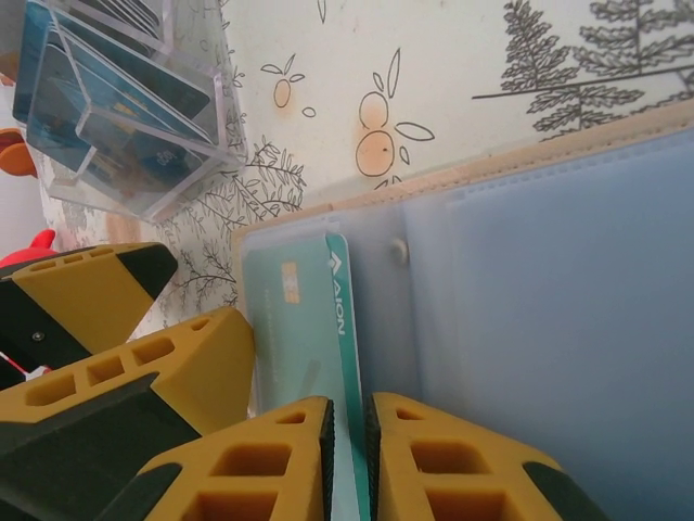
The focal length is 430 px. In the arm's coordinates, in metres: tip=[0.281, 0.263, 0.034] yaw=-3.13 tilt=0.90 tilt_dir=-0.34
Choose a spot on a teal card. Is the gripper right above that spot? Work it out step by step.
Teal card: pixel (338, 315)
Spot straight below the gripper: (365, 408)
Offset right in the picture ≈ -0.011 m
Offset up in the picture ≈ 0.019 m
Picture right, in the arm's axes = (cos(yaw), sin(yaw)) = (cos(-3.13), sin(-3.13)) = (-1.000, -0.012)
Picture up, in the arm's axes = (-sin(yaw), cos(yaw)) = (0.012, -1.000)
Move = offset right * picture right + offset up * picture up = -0.011 * (-1.000, -0.012) + 0.019 * (0.012, -1.000) = (0.011, -0.019) m
New position = tip + move = (0.281, 0.263) + (0.011, -0.019) = (0.292, 0.244) m
Length of the move = sqrt(0.011^2 + (-0.019)^2) = 0.022 m
Lined up (within 0.02 m)? 0.022 >= 0.02, so no
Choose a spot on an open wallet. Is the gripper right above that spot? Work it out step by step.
Open wallet: pixel (542, 271)
Spot straight below the gripper: (365, 408)
Offset right in the picture ≈ 0.032 m
Offset up in the picture ≈ 0.035 m
Picture right, in the arm's axes = (cos(yaw), sin(yaw)) = (cos(-3.13), sin(-3.13)) = (-1.000, -0.012)
Picture up, in the arm's axes = (-sin(yaw), cos(yaw)) = (0.012, -1.000)
Move = offset right * picture right + offset up * picture up = 0.032 * (-1.000, -0.012) + 0.035 * (0.012, -1.000) = (-0.032, -0.035) m
New position = tip + move = (0.281, 0.263) + (-0.032, -0.035) = (0.249, 0.228) m
Length of the move = sqrt((-0.032)^2 + (-0.035)^2) = 0.047 m
Lined up (within 0.02 m)? 0.047 >= 0.02, so no
